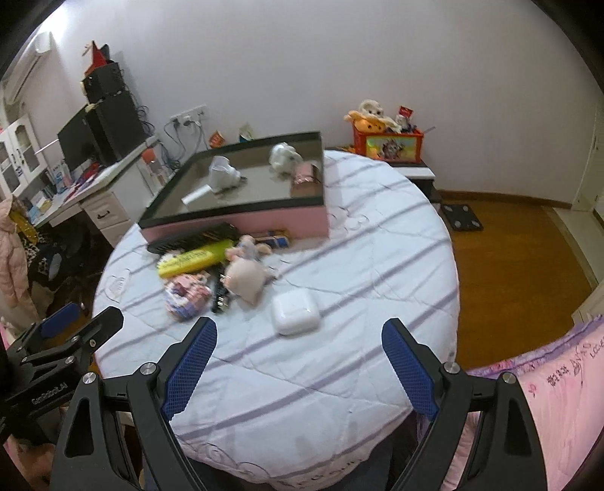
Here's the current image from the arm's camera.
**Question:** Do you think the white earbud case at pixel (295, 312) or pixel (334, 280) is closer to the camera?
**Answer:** The white earbud case at pixel (295, 312) is the nearer one.

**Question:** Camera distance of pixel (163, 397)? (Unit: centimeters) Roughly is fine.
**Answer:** Maybe 6 cm.

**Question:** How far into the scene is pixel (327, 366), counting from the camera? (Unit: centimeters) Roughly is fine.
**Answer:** I'd estimate 18 cm.

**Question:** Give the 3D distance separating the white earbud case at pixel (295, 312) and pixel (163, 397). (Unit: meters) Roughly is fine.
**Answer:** 0.15 m or so.

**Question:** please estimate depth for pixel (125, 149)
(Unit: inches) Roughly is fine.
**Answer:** 35 in from the camera.

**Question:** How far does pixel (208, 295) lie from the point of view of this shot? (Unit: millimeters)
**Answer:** It's 251 mm away.

